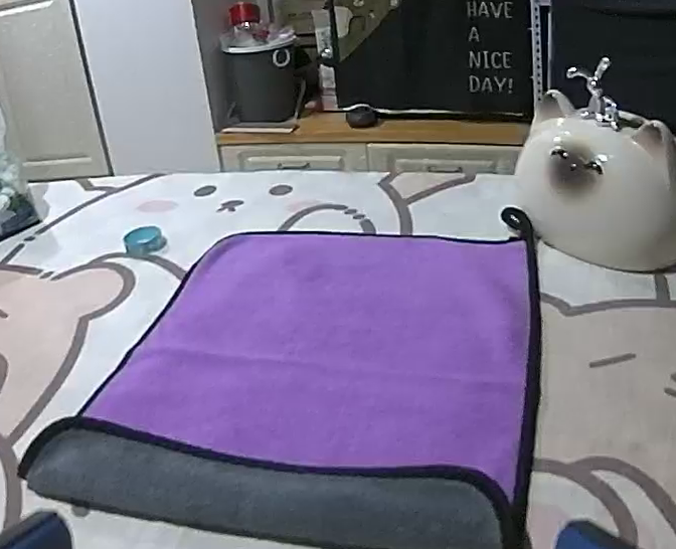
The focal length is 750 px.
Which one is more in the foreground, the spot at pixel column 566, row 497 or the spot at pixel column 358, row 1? spot at pixel column 566, row 497
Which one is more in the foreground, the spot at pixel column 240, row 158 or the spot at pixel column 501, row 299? spot at pixel column 501, row 299
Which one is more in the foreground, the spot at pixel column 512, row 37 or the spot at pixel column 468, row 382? spot at pixel column 468, row 382
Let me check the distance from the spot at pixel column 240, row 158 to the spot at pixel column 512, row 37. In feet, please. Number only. 3.2
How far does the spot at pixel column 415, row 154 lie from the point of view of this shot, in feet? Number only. 7.5
